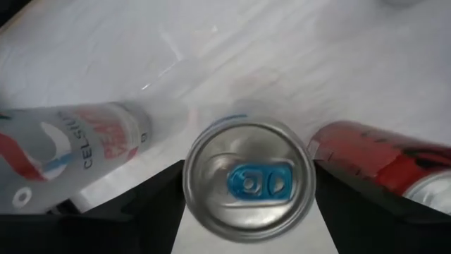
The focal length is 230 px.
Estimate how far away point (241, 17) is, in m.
0.21
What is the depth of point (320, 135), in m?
0.21
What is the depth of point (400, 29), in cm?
20.0
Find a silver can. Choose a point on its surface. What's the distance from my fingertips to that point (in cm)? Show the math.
Where the fingertips would meet: at (248, 168), depth ≈ 11.0 cm
Silver can: at (249, 183), depth ≈ 8.9 cm
Forward = object depth − fingertip depth = 8.9 − 11.0 = -2.1 cm
Right of the fingertips ≈ -0.1 cm
Down from the fingertips ≈ 0.2 cm
Total distance = √(forward² + right² + down²) = √((-2.1)² + (-0.1)² + 0.2²) = 2.1 cm
